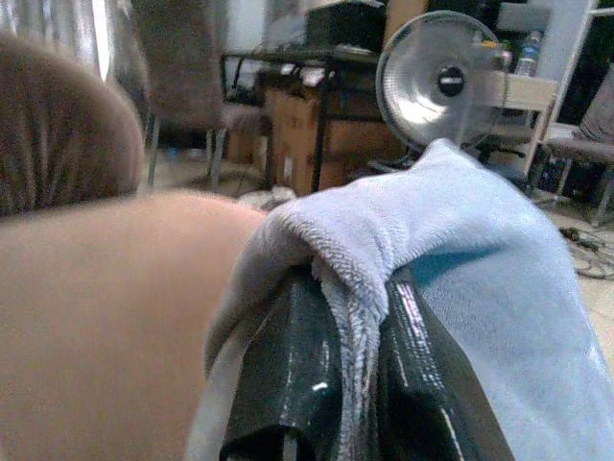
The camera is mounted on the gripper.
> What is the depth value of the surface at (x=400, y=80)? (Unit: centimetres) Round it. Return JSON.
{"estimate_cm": 127}
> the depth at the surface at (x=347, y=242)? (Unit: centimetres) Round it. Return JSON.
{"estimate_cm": 7}
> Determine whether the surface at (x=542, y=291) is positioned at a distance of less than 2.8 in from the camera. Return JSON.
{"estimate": false}
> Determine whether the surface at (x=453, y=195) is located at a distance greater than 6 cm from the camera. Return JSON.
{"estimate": true}
